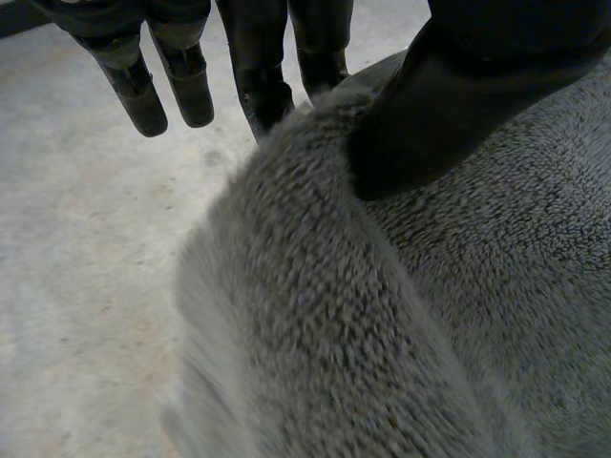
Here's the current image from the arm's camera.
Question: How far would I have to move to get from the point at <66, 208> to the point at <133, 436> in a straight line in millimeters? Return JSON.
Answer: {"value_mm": 480}

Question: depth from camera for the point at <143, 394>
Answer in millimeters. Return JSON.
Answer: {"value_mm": 550}

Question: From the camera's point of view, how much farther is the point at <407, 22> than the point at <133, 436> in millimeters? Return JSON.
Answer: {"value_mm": 579}

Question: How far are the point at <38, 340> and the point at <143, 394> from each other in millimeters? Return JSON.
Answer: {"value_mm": 210}

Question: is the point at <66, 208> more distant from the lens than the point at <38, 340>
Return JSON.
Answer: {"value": true}

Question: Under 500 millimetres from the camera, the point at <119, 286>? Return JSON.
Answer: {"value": false}

